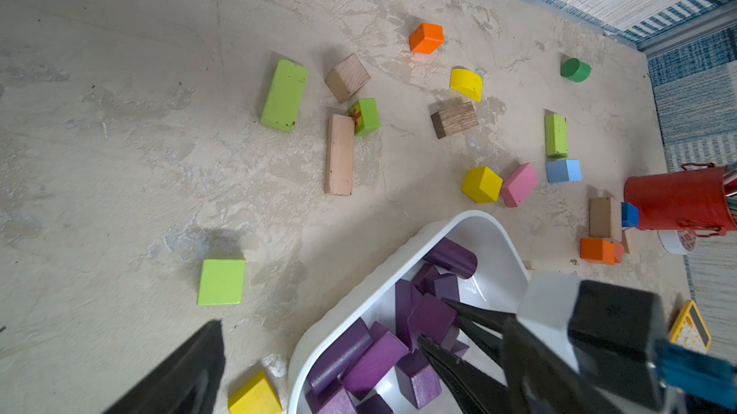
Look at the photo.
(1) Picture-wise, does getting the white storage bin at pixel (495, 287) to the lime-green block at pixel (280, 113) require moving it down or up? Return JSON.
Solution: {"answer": "up"}
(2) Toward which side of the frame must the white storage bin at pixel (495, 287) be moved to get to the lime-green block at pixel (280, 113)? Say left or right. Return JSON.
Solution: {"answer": "left"}
